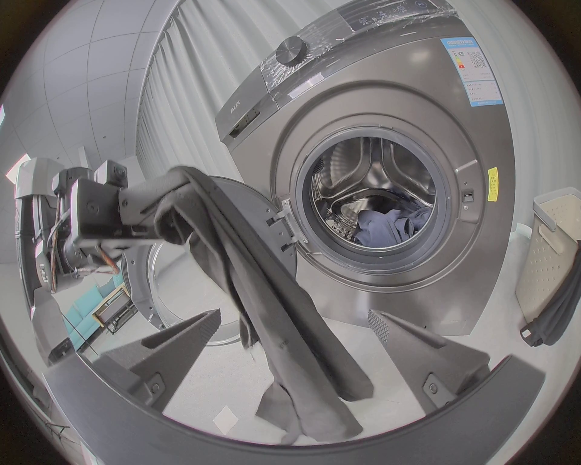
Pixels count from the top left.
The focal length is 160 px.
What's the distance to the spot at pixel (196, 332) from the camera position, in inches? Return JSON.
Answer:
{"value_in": 2.7}
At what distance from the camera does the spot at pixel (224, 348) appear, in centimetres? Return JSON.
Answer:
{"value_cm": 67.1}
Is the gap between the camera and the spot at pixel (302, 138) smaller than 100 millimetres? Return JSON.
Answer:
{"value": false}
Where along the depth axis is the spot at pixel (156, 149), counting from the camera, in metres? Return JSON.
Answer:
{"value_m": 1.873}
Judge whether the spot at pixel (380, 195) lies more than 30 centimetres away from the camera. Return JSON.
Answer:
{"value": true}
